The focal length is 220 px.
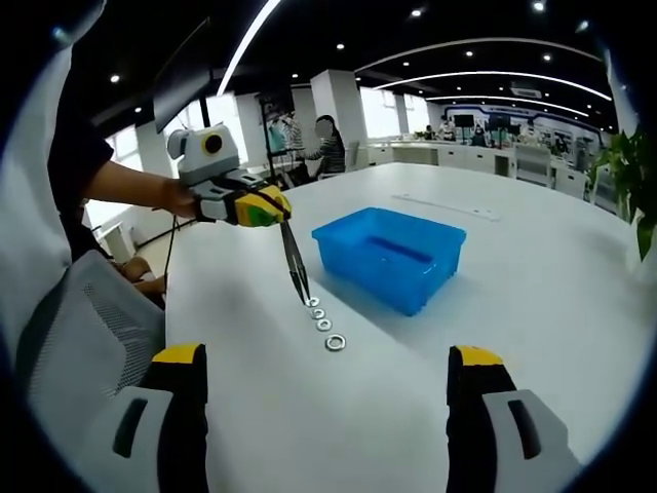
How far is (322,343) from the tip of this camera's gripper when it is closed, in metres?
0.068

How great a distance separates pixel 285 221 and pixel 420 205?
384 millimetres

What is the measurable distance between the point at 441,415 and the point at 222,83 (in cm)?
442.8

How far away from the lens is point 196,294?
28.6 centimetres

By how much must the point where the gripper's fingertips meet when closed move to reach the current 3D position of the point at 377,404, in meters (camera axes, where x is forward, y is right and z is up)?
(0.001, 0.031, -0.050)

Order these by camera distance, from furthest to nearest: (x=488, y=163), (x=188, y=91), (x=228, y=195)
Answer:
(x=488, y=163) → (x=188, y=91) → (x=228, y=195)

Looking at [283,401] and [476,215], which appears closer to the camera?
[283,401]

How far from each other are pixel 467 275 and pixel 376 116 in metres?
5.719

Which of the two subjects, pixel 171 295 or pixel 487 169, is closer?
pixel 171 295

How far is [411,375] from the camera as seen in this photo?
0.143 m

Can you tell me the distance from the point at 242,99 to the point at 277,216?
4.851m

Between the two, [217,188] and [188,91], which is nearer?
[217,188]

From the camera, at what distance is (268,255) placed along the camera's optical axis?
14.35 inches

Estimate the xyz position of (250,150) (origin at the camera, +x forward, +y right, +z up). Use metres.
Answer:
(3.915, -1.624, 2.085)

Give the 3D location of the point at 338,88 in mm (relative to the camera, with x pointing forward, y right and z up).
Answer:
(3477, 171, 3288)

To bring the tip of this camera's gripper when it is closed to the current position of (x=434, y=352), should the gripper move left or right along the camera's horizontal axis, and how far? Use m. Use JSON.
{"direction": "right", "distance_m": 0.086}

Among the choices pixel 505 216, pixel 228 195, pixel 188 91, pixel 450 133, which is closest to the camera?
pixel 228 195

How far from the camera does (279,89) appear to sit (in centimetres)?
151.6

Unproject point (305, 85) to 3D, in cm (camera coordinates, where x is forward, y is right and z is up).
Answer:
(389.8, -56.1, 381.8)

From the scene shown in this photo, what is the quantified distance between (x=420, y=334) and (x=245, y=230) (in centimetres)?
45.7

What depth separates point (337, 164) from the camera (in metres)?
2.097

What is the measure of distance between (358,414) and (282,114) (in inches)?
82.71

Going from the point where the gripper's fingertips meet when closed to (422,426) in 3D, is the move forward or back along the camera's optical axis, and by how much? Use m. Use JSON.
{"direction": "back", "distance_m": 0.024}

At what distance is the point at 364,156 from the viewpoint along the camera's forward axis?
3.483 metres

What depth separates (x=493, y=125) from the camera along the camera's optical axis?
11.334 ft

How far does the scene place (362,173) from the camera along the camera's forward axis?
94.0 centimetres

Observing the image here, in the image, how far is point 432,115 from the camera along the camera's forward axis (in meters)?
5.089
